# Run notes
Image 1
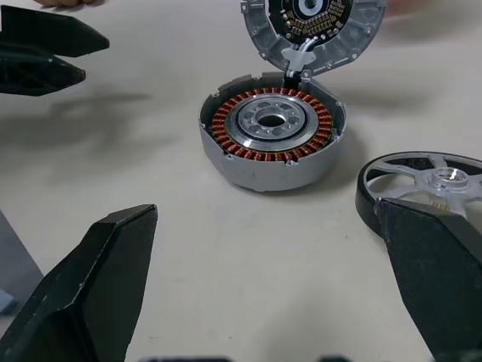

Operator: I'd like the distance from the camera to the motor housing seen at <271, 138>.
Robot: Maybe 20 centimetres.
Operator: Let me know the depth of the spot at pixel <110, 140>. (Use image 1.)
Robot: 25 centimetres, roughly.
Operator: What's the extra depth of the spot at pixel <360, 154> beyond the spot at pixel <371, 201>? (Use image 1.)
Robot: by 5 centimetres
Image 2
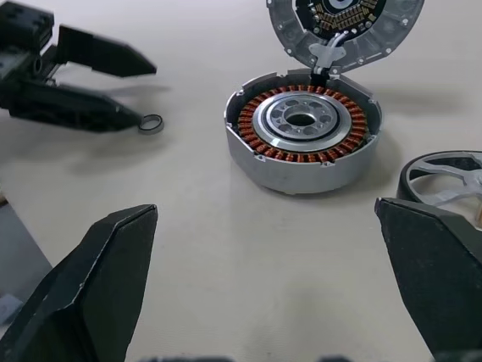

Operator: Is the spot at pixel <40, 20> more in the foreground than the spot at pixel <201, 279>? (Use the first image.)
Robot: no
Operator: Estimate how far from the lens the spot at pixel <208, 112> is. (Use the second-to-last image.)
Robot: 22 centimetres from the camera.
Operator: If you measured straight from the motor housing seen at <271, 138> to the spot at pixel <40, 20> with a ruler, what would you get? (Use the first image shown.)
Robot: ~19 centimetres
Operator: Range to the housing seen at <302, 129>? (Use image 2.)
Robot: The camera is 20 centimetres from the housing seen at <302, 129>.
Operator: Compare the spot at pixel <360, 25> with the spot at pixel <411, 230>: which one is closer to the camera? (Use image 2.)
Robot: The spot at pixel <411, 230> sits closer.
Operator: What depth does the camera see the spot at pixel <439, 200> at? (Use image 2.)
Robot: Close to 16 centimetres.
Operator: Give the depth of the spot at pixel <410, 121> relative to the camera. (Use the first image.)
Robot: I'd say 23 centimetres.
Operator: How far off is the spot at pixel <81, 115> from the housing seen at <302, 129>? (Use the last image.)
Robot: Roughly 14 centimetres.
